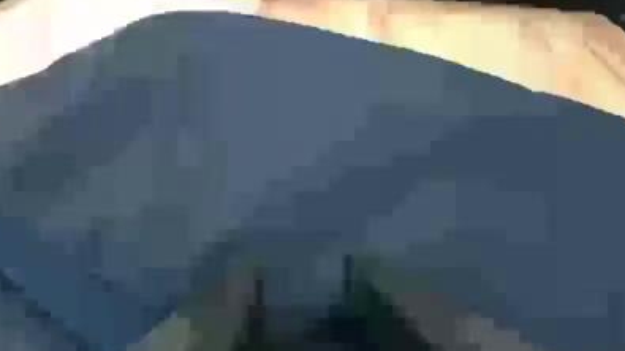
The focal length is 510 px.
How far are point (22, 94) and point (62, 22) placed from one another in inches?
16.46

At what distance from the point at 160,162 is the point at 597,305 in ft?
0.35

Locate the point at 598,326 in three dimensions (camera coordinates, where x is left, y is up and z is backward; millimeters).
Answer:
(-58, -31, -110)

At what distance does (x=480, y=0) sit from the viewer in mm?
696

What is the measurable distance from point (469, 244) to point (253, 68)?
10.2 cm

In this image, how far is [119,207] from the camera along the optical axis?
121mm

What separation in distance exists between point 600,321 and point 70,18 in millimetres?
566

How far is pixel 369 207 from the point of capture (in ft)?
0.43

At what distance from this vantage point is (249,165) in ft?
0.45

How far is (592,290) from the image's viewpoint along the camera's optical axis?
11.8 cm

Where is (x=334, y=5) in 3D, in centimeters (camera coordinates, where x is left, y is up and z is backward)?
(-2.5, 20.7, -63.1)

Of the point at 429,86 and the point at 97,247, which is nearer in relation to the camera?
the point at 97,247

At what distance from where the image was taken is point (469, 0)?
69.5cm

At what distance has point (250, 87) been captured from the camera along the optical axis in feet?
0.57

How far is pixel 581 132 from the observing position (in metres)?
0.18

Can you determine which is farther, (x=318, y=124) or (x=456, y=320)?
(x=318, y=124)

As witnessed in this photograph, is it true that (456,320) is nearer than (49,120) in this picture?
Yes

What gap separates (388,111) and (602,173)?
0.06 metres

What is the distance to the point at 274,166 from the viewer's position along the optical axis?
138 millimetres

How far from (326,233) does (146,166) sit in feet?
0.17

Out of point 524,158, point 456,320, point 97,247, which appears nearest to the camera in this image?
point 456,320

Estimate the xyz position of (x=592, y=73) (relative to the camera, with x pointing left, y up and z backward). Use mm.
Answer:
(-269, 99, -525)

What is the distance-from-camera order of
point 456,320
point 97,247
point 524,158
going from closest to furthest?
point 456,320, point 97,247, point 524,158
